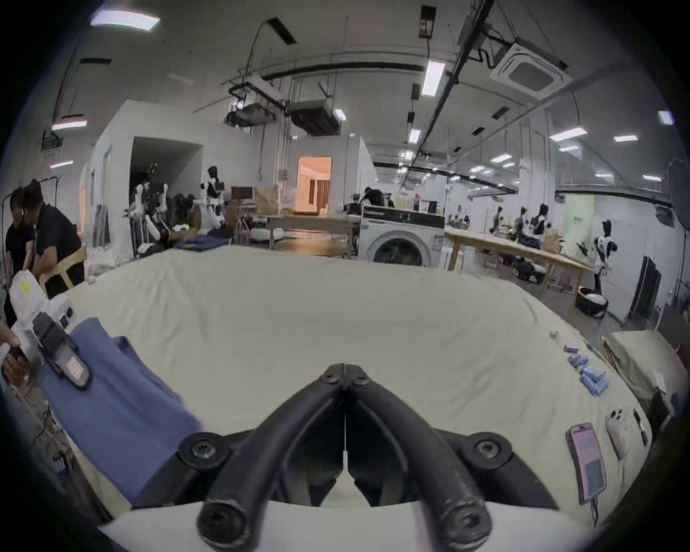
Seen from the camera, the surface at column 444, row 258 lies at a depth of 1.37 m.
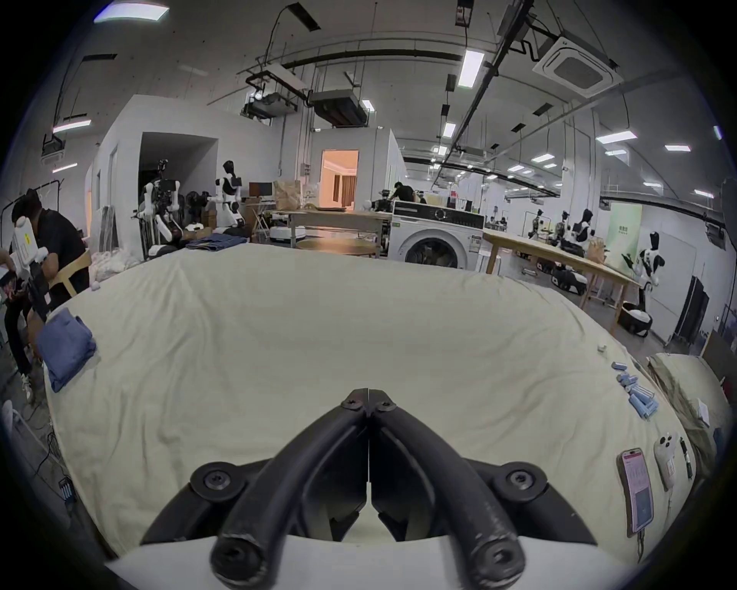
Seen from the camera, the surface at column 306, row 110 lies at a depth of 4.52 m.
